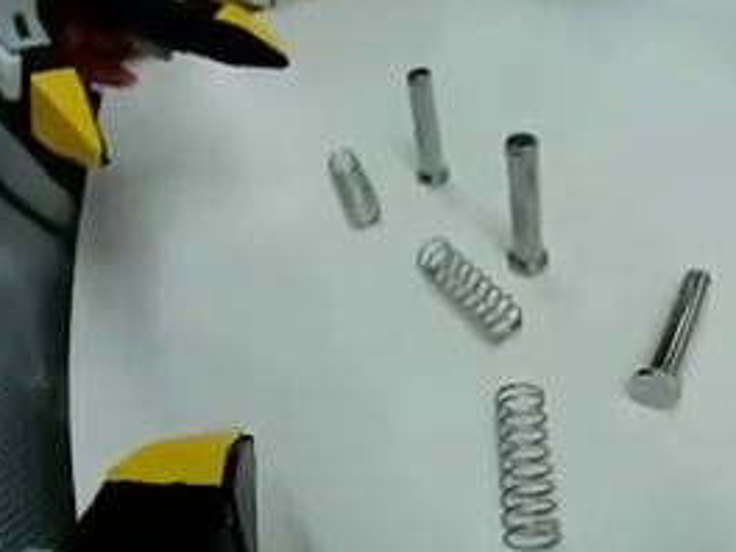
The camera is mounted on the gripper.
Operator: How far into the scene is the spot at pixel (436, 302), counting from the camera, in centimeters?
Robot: 23.5 cm
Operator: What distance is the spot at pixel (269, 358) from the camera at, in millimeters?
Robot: 232 mm
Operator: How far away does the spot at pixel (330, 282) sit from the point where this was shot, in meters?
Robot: 0.257 m
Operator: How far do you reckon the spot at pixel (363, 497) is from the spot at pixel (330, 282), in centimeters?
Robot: 10.4 cm
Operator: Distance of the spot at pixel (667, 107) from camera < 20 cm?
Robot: no
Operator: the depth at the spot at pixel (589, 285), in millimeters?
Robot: 223 mm
